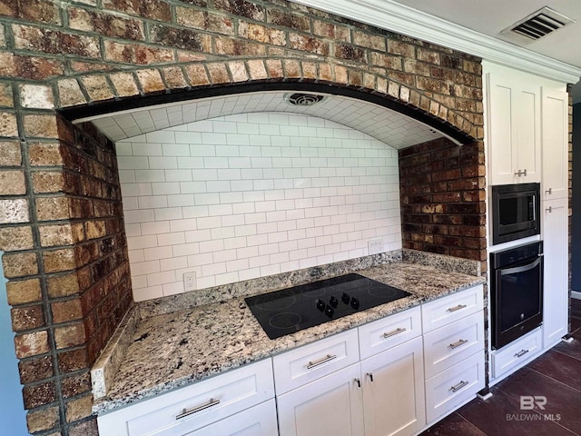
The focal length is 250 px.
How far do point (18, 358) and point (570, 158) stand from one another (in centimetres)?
379

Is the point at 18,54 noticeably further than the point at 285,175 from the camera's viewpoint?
No

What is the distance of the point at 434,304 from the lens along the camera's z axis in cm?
153

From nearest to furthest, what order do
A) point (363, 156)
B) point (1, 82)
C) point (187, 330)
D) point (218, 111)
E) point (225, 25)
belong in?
point (1, 82) → point (225, 25) → point (187, 330) → point (218, 111) → point (363, 156)

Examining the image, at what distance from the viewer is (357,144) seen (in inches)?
82.3

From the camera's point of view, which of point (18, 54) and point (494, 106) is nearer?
point (18, 54)

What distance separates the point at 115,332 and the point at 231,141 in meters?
1.19

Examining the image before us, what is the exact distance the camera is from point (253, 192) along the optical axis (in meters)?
1.71

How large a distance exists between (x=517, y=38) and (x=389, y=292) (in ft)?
6.02

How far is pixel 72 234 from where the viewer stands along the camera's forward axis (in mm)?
820

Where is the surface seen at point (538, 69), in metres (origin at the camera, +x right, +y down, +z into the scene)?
(1.90, -1.14, 1.94)

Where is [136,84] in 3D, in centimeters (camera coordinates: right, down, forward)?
(-54, -47, 89)

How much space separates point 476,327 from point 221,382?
5.69 feet

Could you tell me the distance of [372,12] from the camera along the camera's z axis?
4.11 ft

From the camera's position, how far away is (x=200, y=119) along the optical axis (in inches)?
60.1

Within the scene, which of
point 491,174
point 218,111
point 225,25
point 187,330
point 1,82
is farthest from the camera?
point 491,174

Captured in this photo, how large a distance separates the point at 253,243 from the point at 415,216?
141 centimetres

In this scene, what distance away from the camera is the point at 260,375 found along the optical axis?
1.06m

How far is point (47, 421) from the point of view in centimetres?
81

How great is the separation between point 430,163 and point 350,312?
4.55 ft

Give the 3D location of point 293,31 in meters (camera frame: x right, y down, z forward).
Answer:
(0.01, -0.83, 1.13)

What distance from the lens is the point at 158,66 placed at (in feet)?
3.01

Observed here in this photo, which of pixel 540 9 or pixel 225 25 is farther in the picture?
pixel 540 9
